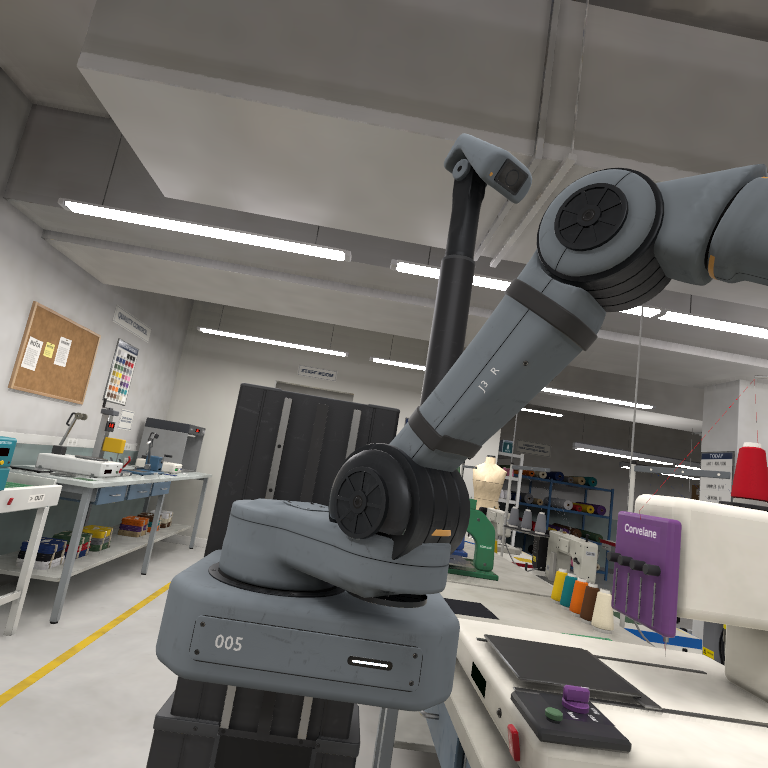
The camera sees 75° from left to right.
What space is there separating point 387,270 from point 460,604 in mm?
2079

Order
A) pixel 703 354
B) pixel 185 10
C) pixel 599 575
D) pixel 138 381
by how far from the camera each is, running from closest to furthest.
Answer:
1. pixel 185 10
2. pixel 703 354
3. pixel 138 381
4. pixel 599 575

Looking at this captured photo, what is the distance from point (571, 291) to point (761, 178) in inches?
5.13

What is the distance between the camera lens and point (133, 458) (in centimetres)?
530.3

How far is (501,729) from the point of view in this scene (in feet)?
2.370

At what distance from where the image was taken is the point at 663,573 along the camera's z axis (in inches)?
32.82

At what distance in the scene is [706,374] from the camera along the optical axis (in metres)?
3.933

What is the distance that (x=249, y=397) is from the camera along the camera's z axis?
2.288ft

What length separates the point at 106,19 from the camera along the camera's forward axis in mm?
1599

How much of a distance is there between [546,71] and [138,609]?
153.56 inches

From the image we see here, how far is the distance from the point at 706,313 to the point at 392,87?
2.562 m

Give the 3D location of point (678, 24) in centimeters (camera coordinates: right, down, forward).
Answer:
(104.6, -127.7, 176.3)

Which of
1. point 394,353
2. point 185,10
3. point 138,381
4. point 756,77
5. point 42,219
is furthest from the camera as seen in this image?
point 394,353

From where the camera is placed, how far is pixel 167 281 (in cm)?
379.8

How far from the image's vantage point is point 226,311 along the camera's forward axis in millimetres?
6308

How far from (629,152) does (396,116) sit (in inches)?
31.10

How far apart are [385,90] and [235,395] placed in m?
5.001

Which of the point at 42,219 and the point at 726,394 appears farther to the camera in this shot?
the point at 726,394

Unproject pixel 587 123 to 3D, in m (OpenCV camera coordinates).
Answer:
(0.685, -0.877, 1.671)

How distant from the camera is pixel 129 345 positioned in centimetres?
476.1

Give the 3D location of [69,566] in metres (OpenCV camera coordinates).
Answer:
(-1.930, 1.120, 3.045)

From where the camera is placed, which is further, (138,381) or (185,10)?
(138,381)

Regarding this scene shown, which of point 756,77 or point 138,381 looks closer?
point 756,77
